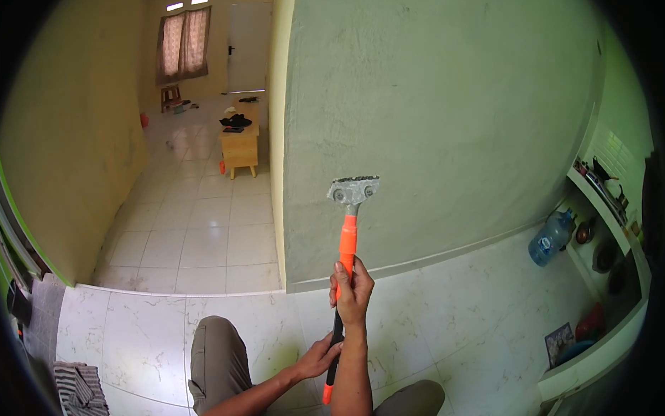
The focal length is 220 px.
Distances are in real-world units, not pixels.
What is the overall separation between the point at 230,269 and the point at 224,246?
16.0cm

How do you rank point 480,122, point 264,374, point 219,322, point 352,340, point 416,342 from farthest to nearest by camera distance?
point 416,342, point 264,374, point 480,122, point 219,322, point 352,340

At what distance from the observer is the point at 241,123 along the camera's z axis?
4.878 ft

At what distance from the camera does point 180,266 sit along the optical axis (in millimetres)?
1005

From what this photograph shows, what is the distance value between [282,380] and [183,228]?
1.23m

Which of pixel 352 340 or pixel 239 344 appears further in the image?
pixel 239 344

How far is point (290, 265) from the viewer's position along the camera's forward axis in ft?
2.38

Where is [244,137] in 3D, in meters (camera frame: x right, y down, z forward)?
(-0.610, -0.492, 1.385)

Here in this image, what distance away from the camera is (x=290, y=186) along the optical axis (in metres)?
0.50

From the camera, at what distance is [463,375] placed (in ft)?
2.07

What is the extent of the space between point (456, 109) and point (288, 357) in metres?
0.97

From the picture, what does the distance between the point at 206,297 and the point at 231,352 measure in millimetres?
512

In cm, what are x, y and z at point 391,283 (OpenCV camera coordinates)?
(29.1, 37.0, 101.2)

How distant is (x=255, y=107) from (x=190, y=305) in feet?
5.79

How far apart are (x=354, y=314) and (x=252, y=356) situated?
55.5 cm

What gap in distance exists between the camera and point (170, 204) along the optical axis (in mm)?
1290

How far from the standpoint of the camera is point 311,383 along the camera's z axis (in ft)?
1.95

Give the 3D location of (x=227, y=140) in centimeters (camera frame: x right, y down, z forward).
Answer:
(-71.9, -46.4, 132.9)

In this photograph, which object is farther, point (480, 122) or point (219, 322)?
point (480, 122)

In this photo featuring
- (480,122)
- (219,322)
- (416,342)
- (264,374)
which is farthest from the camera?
(416,342)

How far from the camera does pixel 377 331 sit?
2.625 ft

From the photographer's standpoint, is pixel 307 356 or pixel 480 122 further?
pixel 480 122

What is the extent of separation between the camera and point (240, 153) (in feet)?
4.62
